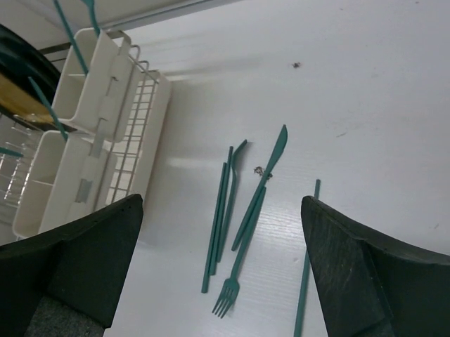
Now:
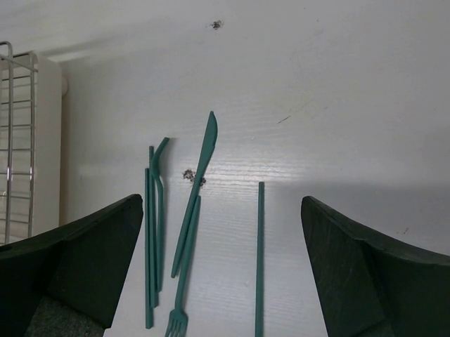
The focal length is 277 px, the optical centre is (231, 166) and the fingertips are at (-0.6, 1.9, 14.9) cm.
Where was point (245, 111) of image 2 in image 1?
[311, 126]
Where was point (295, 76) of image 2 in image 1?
[354, 105]
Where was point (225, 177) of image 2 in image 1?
[289, 173]
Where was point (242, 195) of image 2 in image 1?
[301, 188]
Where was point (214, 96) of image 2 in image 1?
[287, 114]
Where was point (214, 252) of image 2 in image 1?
[272, 232]
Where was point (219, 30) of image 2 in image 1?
[298, 69]
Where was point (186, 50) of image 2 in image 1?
[270, 81]
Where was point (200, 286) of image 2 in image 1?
[255, 259]
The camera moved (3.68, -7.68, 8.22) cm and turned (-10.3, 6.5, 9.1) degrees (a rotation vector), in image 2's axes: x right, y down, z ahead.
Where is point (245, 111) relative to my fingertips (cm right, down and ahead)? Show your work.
Match in image 1: (311, 126)
Lens distortion: small
Corrected for the turn = (311, 126) rotated by (10.3, -6.5, -9.1) degrees = (269, 65)
Disparity in y = 65 - 111 = -46 px
Pixels from centre = 65 - 166 = -101 px
Depth = (focal length * move down - pixels from centre * move ahead) / disparity = (277 * (-7.68) - (-101) * 8.22) / (-46) = (-2127.36 - (-830.22)) / (-46) = -1297.14 / (-46) = 28.2 cm
Right of the camera = (x - centre x) * depth / focal length = (245 - 231) * 28.2 / 277 = 1.4 cm
Down from the camera = (y - centre y) * depth / focal length = (111 - 166) * 28.2 / 277 = -5.6 cm
Offset = (right, down, depth) - fingertips = (1.4, -5.6, 28.2) - (-0.6, 1.9, 14.9) = (2.0, -7.5, 13.3) cm
Between the fingers? no
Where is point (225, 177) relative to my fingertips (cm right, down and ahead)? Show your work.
Match in image 1: (289, 173)
Lens distortion: small
Corrected for the turn = (289, 173) rotated by (10.3, -6.5, -9.1) degrees = (254, 117)
Disparity in y = 117 - 177 = -60 px
Pixels from centre = 117 - 166 = -49 px
Depth = (focal length * move down - pixels from centre * move ahead) / disparity = (277 * (-7.68) - (-49) * 8.22) / (-60) = (-2127.36 - (-402.78)) / (-60) = -1724.58 / (-60) = 28.7 cm
Right of the camera = (x - centre x) * depth / focal length = (225 - 231) * 28.7 / 277 = -0.6 cm
Down from the camera = (y - centre y) * depth / focal length = (177 - 166) * 28.7 / 277 = 1.1 cm
Offset = (right, down, depth) - fingertips = (-0.6, 1.1, 28.7) - (-0.6, 1.9, 14.9) = (0.0, -0.8, 13.8) cm
Between the fingers? no
